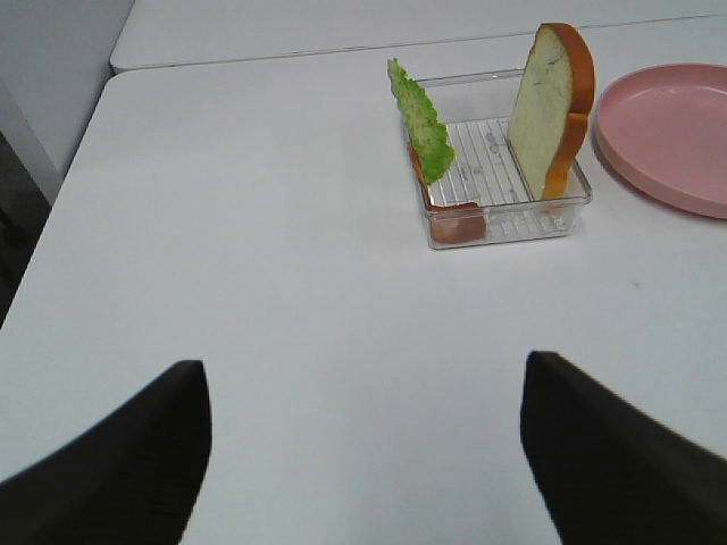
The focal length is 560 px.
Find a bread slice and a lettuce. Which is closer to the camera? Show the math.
Bread slice: at (549, 124), depth ~ 45.8 cm
Lettuce: at (427, 133), depth ~ 50.4 cm
Depths: 45.8 < 50.4
Answer: bread slice
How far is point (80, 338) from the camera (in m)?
0.433
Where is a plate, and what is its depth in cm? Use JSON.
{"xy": [660, 116], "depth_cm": 56.7}
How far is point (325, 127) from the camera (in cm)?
59.6
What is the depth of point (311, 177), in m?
0.544
